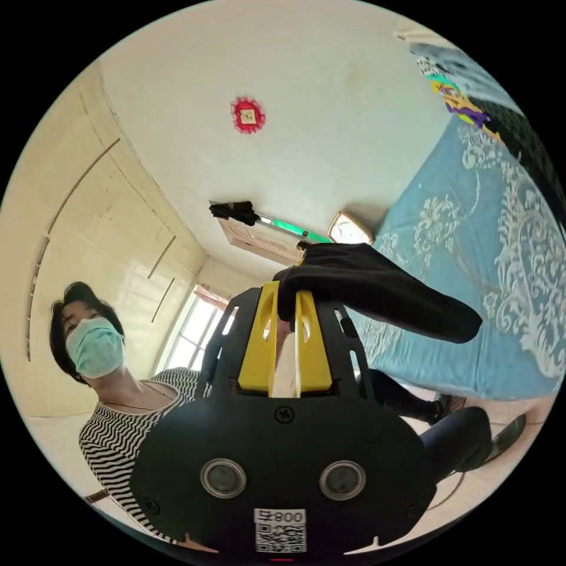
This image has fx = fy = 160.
Query: Can you tell how far the point at (410, 208) is from the camera? A rough figure will do. Answer in a sentence.
Result: Its depth is about 0.9 m.
Query: What is the distance between the camera and the point at (179, 213)? A rough figure will do. Answer in a sentence.
Result: It's about 2.9 m away.
Query: Tell me the depth offset from the point at (174, 176) to the point at (144, 265). A rough figure will do. Tell me briefly.
Result: 0.8 m more distance.
Query: Please identify which of the point at (245, 204) and the point at (357, 185) is nearest the camera. Tell me briefly.
Result: The point at (357, 185).
